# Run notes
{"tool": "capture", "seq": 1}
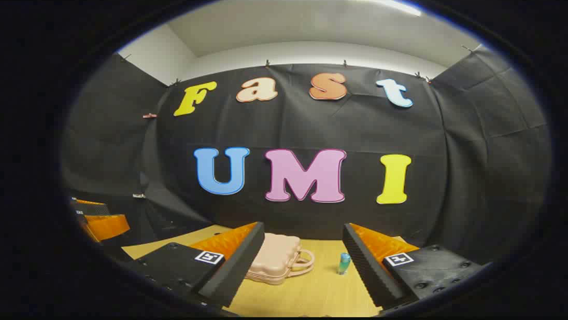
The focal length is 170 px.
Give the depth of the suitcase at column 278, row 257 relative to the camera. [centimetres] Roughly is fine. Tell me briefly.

I'd estimate 44 cm.

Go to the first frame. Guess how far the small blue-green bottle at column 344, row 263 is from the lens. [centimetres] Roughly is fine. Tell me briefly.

41 cm from the camera.

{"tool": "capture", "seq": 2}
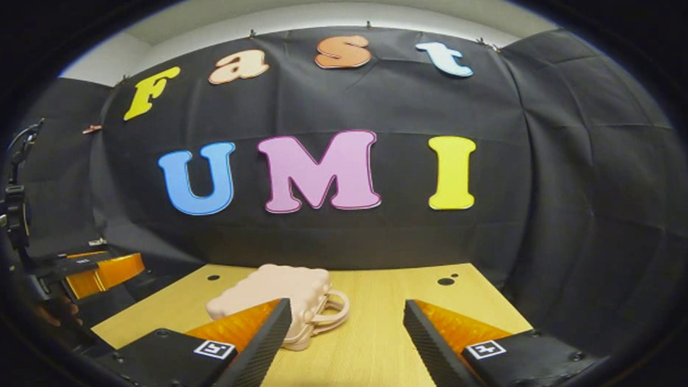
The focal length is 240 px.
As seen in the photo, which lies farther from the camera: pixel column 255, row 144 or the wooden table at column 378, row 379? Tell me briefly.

That's pixel column 255, row 144.

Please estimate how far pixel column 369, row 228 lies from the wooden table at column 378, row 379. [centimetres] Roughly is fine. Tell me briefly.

52 cm

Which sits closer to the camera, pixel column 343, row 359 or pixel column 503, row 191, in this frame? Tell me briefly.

Pixel column 343, row 359 is in front.

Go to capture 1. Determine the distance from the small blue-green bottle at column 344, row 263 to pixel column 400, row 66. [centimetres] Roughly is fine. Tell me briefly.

Approximately 206 cm.

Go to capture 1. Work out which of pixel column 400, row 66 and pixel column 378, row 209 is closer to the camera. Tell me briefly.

Pixel column 378, row 209 is closer to the camera.

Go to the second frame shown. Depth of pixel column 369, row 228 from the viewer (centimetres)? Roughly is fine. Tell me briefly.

Somewhere near 75 cm.

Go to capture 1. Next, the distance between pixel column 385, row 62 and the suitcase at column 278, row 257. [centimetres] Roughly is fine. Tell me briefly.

Around 206 cm.

